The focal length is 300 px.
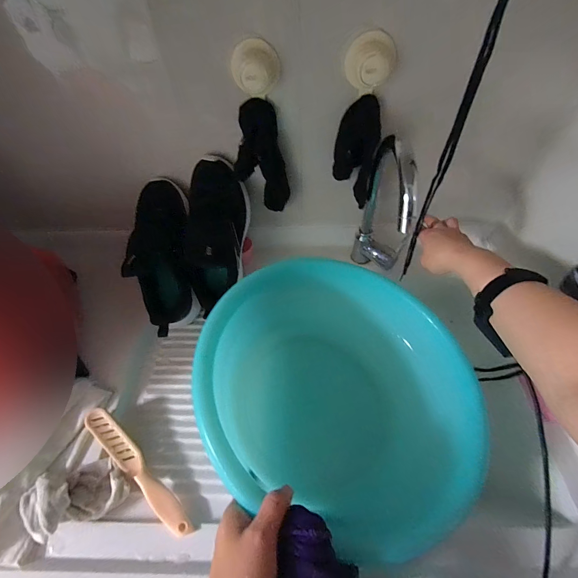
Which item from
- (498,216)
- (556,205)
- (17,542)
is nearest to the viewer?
(17,542)

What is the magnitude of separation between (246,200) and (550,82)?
0.534m

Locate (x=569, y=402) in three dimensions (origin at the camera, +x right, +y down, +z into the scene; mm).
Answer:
(235, 95, 253)

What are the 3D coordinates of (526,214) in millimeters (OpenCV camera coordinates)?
(456, -143, 580)

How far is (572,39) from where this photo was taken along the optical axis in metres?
0.439

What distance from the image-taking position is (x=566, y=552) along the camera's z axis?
0.380 meters

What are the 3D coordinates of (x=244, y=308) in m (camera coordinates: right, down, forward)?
(-0.066, 0.029, 0.445)

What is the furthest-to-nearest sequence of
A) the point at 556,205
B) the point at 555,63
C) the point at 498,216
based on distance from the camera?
the point at 498,216
the point at 556,205
the point at 555,63

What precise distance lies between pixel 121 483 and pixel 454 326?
0.686 meters

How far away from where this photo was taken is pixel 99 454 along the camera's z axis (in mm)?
455

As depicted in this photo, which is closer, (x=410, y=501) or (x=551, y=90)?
(x=410, y=501)

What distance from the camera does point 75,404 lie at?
483 mm

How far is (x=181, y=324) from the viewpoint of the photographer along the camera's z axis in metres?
0.571

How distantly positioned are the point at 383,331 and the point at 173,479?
40.0cm

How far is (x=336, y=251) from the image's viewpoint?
0.682 m

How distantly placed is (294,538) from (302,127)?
0.535 metres

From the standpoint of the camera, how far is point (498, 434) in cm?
50.5

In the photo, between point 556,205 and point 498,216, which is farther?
point 498,216

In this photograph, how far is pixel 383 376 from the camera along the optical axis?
524mm

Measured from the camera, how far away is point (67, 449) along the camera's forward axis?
0.450 m

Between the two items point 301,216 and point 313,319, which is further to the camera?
point 301,216

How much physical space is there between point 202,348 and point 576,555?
52.7cm

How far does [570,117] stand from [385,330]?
0.437m
